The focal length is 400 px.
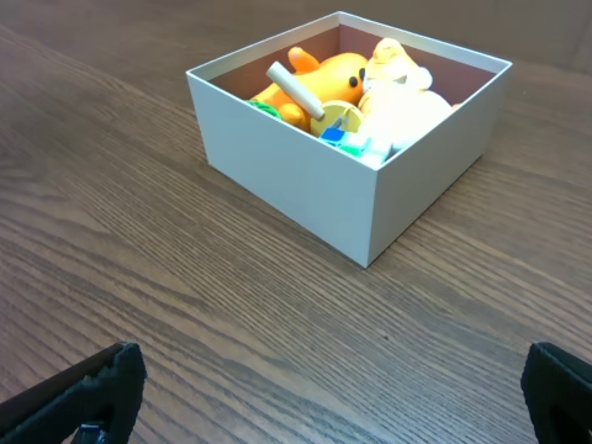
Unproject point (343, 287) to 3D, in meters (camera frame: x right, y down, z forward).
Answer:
(0.034, 0.046, 0.277)

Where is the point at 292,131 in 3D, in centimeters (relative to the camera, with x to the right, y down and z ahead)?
(-0.1, -5.8, 25.6)

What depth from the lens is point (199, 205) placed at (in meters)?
0.35

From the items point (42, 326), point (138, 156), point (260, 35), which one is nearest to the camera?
point (42, 326)

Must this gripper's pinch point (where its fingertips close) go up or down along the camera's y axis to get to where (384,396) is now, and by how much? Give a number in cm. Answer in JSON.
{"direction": "down", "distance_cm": 6.4}

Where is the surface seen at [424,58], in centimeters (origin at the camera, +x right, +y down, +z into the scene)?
(12.2, -15.5, 36.8)

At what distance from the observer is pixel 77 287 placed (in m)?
0.29

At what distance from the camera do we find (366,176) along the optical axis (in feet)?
0.75

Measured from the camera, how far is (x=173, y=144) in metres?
0.41

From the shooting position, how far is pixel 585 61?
0.48 metres

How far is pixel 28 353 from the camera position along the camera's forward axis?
25.8cm

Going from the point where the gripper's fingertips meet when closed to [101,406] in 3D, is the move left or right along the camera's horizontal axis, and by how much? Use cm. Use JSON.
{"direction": "left", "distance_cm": 4.6}

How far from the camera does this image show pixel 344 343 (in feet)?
0.81

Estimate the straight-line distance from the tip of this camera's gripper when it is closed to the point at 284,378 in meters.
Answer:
0.15

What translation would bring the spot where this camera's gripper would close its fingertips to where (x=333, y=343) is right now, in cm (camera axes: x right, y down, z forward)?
(1.6, 4.1, 15.3)

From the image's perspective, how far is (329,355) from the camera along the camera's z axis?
243 millimetres

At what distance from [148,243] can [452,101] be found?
29.6 centimetres

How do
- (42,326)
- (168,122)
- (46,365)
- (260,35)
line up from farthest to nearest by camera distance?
(260,35) > (168,122) > (42,326) > (46,365)

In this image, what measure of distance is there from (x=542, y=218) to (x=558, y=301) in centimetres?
8.3

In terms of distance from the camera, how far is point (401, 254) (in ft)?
0.97

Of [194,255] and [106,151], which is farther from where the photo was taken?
[106,151]

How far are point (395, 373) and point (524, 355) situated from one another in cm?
8.1

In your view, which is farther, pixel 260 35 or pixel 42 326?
pixel 260 35

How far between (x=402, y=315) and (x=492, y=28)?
0.48m

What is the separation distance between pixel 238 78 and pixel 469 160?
21.7cm

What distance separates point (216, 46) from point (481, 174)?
427 millimetres
